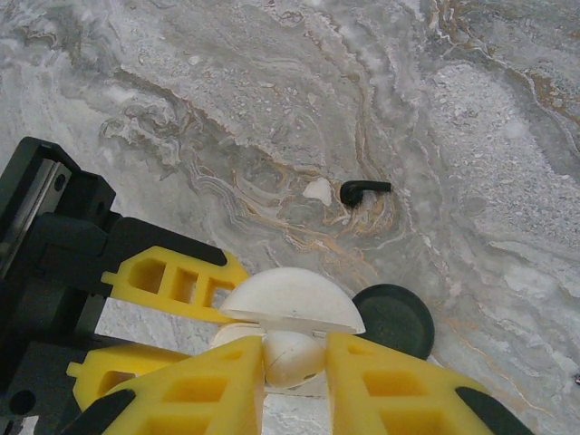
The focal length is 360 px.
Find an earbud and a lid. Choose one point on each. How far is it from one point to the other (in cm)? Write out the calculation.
Earbud: at (351, 190), depth ≈ 22.7 cm
Lid: at (283, 298), depth ≈ 10.8 cm
Offset in the image plane ≈ 5.9 cm
Depth offset = 22.7 - 10.8 = 11.9 cm
Straight-line distance = √(offset in the image plane² + depth offset²) = √(5.9² + 11.9²) = 13.3 cm
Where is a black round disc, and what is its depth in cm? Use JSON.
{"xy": [397, 319], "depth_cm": 18.9}
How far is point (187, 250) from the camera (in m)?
0.120
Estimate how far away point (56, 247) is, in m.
0.104
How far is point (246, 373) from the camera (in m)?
0.070
